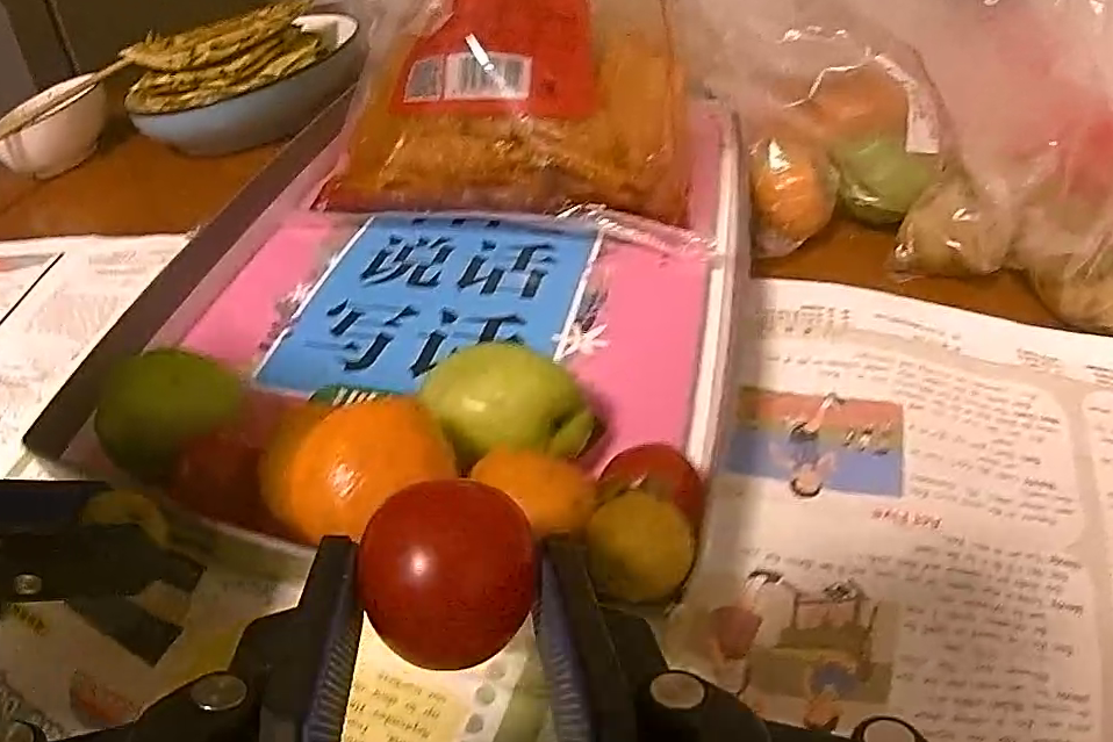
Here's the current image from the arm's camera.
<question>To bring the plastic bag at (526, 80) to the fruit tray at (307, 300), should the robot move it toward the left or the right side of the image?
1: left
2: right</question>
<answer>1: left</answer>
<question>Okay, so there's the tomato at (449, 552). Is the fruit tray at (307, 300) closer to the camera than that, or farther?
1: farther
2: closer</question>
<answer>1: farther</answer>
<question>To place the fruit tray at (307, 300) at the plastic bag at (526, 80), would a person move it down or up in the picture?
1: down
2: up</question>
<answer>2: up</answer>
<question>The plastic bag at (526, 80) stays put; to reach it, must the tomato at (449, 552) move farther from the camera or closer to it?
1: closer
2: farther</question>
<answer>2: farther</answer>
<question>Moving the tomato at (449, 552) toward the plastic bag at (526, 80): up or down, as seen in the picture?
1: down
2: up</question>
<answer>2: up</answer>
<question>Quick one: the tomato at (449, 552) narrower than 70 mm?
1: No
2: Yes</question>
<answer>2: Yes</answer>
